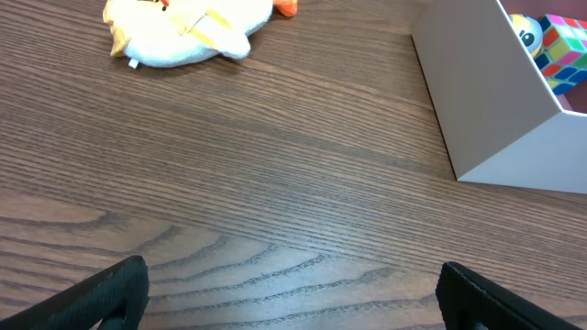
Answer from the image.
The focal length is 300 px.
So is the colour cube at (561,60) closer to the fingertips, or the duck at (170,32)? the duck
